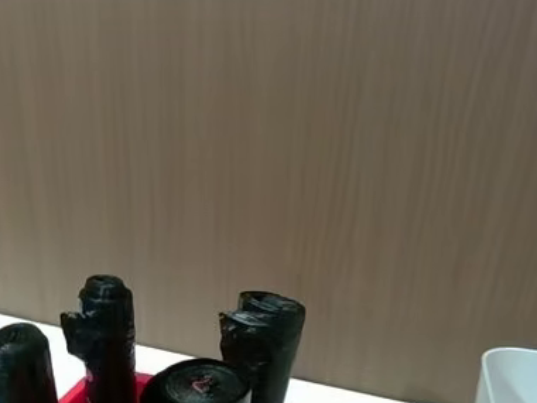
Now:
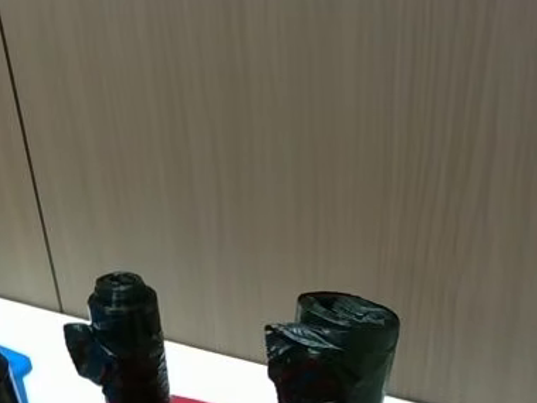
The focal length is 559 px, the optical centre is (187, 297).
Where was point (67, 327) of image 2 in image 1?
[62, 315]
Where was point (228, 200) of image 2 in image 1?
[160, 219]
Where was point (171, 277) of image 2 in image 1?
hidden
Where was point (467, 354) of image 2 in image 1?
[337, 341]
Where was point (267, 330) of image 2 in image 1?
[221, 316]
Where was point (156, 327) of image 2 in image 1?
[131, 316]
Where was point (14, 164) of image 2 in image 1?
out of view
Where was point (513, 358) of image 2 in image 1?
[368, 343]
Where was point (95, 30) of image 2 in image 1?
[51, 71]
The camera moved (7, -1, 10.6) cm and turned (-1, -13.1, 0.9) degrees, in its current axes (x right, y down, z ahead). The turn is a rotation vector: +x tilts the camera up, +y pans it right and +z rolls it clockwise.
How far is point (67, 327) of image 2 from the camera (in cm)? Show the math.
In image 1: (62, 315)
Lens distortion: small
With the camera's turn undone = (62, 315) rotated by (1, 13.1, -0.9) degrees = (192, 306)
Disparity in x = 192 - 67 = 125 px
Pixels from centre = 192 - 187 = 5 px
Depth = (focal length · move right - pixels from centre · move ahead) / disparity = (559 · 7 - 5 · 10.6) / 125 = (3913 - 53) / 125 = 3860 / 125 = 30.9 cm
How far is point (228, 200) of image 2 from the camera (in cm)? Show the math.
In image 1: (160, 219)
Lens distortion: small
With the camera's turn undone = (160, 219) rotated by (1, 13.1, -0.9) degrees = (288, 207)
Disparity in x = 288 - 228 = 60 px
Pixels from centre = 288 - 187 = 101 px
Depth = (focal length · move right - pixels from centre · move ahead) / disparity = (559 · 7 - 101 · 10.6) / 60 = (3913 - 1070.6) / 60 = 2842.4 / 60 = 47.4 cm
